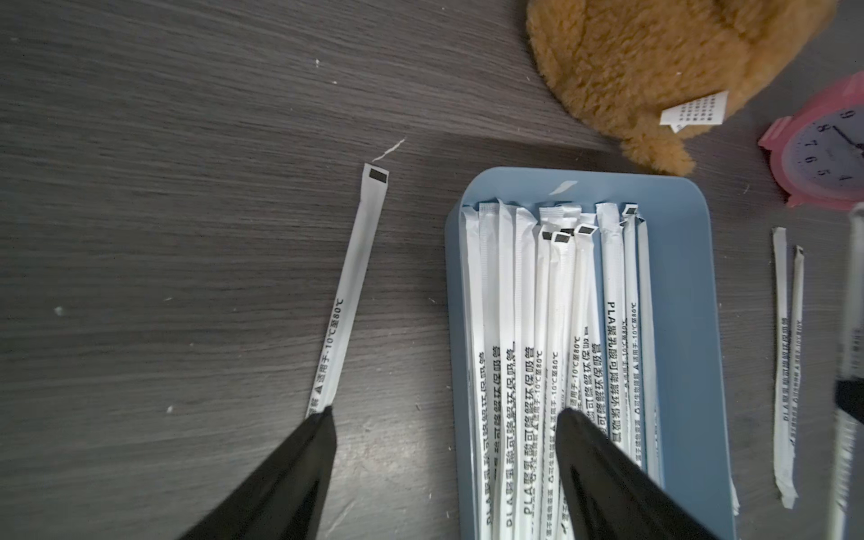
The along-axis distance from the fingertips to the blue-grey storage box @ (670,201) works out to 5.7 in.
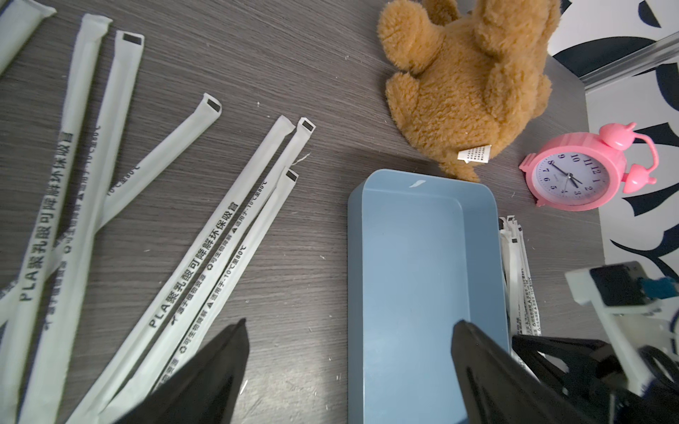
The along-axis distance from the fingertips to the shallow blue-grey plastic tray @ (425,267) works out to 5.6 in.
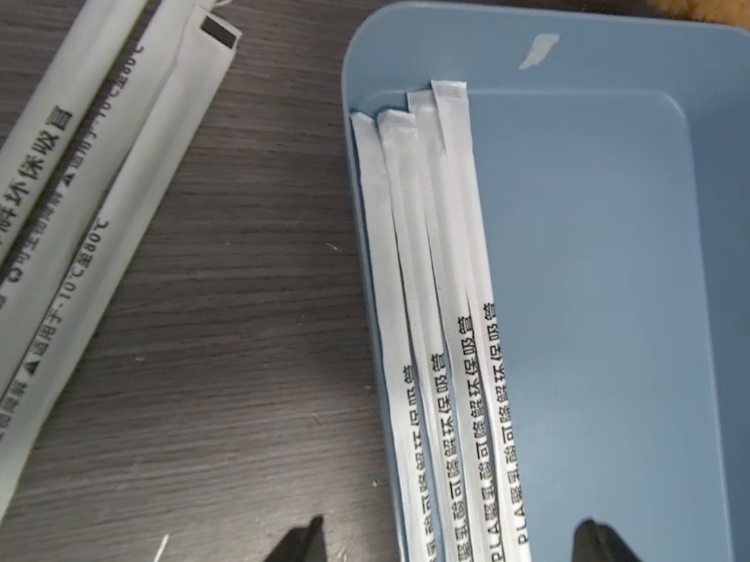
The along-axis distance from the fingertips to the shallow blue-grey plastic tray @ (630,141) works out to 6.1 in.
